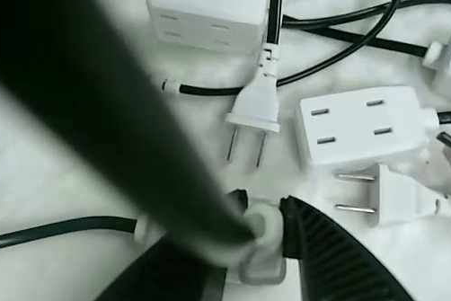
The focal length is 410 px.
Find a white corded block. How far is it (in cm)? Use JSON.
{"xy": [198, 9], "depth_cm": 16.2}
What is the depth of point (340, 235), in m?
0.109
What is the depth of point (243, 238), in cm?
12.1
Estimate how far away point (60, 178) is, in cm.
17.3
